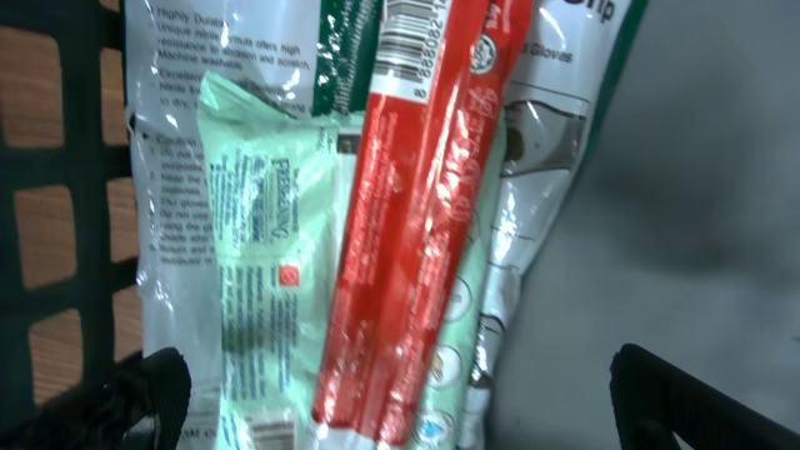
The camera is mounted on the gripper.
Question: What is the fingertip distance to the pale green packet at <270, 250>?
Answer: That's about 1.7 inches.

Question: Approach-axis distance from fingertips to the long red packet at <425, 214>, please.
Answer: Something like 0.4 inches.

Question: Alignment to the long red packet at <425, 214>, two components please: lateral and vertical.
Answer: Move 0.3 inches right and 1.4 inches up.

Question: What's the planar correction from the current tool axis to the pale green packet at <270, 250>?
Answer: The gripper should go 1.2 inches left and 0.9 inches up.

